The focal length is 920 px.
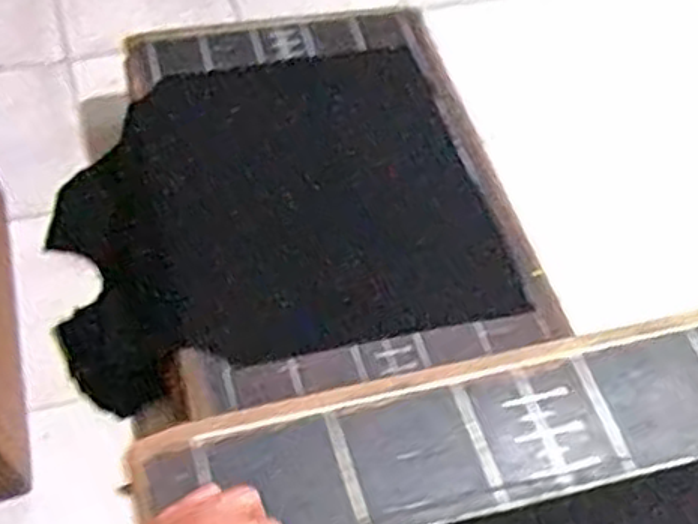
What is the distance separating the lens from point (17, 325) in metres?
1.57

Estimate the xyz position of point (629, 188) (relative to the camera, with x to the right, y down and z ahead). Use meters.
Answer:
(0.612, -0.163, 2.088)

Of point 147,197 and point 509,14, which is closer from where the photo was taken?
point 147,197

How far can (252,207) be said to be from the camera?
1703 millimetres

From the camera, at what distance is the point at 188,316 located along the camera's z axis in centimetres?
158.2

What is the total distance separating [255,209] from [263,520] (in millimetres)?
1172

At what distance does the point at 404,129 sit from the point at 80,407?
0.77 meters

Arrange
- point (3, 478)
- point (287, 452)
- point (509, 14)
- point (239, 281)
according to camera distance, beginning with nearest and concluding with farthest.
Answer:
point (287, 452), point (3, 478), point (239, 281), point (509, 14)

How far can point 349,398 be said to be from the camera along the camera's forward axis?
0.69 meters

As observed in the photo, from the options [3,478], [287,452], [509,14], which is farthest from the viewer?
[509,14]

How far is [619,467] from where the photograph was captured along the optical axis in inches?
27.41

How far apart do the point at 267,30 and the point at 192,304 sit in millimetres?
549

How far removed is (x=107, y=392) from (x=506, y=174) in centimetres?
97.7

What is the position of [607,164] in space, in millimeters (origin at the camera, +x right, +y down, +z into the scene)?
(574, -220, 2122)

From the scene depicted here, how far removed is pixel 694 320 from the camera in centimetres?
78.5

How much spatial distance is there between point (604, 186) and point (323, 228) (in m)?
0.74

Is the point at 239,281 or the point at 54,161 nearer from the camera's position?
the point at 239,281

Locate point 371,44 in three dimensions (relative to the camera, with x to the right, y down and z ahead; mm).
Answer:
(42, -423, 1781)

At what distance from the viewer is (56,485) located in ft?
4.86

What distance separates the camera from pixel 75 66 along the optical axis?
198.7 centimetres

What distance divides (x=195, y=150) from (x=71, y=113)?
435 millimetres

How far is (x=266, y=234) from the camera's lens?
1659mm
